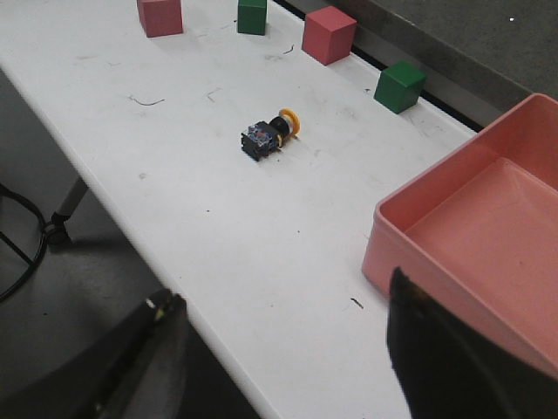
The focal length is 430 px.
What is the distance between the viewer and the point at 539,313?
0.451m

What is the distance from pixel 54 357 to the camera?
3.540ft

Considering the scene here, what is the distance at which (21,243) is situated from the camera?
127.5cm

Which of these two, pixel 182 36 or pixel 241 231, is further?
pixel 182 36

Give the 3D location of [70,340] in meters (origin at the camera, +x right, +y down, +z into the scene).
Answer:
(-0.528, 0.362, 1.110)

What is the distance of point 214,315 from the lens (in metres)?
0.419

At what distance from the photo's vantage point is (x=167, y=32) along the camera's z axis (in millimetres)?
713

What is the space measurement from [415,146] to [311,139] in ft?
0.480

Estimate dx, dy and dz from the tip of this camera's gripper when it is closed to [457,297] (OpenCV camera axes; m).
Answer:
(0.147, 0.049, 0.241)

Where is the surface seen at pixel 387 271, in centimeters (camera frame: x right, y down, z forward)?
(10.9, 7.1, 42.0)

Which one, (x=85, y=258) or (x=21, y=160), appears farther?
(x=21, y=160)

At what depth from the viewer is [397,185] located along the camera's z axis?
553 mm

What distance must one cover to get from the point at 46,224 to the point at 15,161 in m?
0.358

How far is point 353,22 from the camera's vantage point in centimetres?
68.7

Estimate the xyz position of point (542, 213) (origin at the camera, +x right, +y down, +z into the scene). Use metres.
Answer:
(0.330, 0.017, 0.537)

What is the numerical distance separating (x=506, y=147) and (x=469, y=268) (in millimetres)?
196

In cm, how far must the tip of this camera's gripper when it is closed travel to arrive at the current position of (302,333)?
31.7

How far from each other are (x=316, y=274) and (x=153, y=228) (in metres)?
0.186

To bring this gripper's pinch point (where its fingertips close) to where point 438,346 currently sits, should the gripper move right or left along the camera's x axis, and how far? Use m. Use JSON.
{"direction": "right", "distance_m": 0.028}

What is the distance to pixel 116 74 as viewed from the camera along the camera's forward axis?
2.096 ft

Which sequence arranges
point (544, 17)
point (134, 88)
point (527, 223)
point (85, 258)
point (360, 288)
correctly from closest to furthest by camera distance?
point (360, 288)
point (527, 223)
point (134, 88)
point (544, 17)
point (85, 258)

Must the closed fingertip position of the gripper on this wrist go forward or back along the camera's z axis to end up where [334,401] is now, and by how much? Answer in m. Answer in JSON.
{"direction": "forward", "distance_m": 0.265}

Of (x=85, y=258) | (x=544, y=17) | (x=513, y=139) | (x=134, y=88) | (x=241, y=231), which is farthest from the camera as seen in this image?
(x=85, y=258)

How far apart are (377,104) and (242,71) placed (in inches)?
8.56

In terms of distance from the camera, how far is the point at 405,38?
65.0cm

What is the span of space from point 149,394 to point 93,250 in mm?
1305

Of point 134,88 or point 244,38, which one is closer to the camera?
point 134,88
